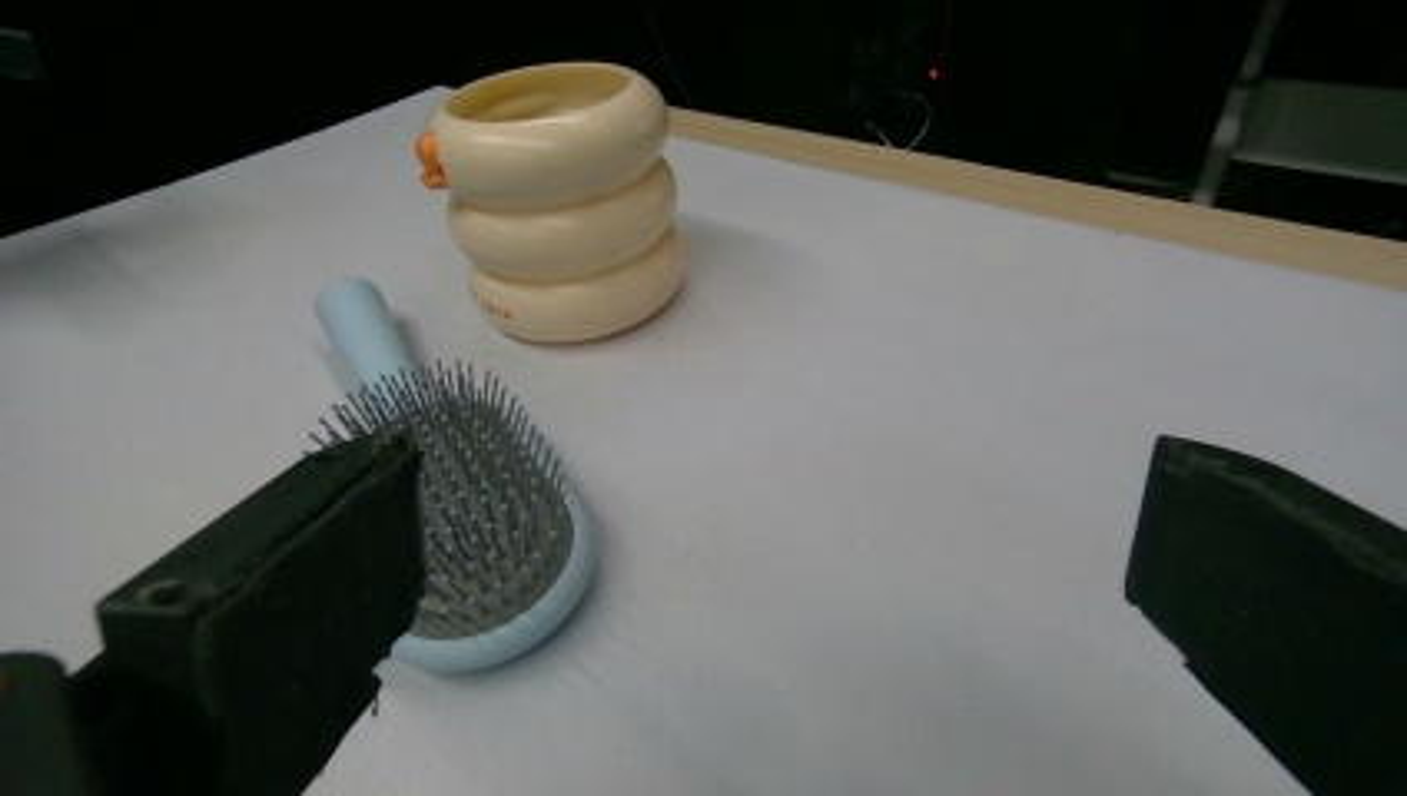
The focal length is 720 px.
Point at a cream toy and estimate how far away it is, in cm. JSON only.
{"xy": [539, 144], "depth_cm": 26.6}
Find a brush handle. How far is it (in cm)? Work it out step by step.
Position in the image: (360, 323)
Edges: (332, 344), (388, 316)
Apparent size = sqrt((388 - 332)^2 + (344 - 316)^2) = 63 px
Physical size ≈ 2.6 cm
Distance = focal length * physical size / apparent size = 720 * 2.6 / 63 = 29.7 cm
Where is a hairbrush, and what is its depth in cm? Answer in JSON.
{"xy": [506, 522], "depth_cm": 20.7}
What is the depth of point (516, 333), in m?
0.322
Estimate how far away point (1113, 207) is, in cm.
42.2
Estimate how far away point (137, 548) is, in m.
0.257
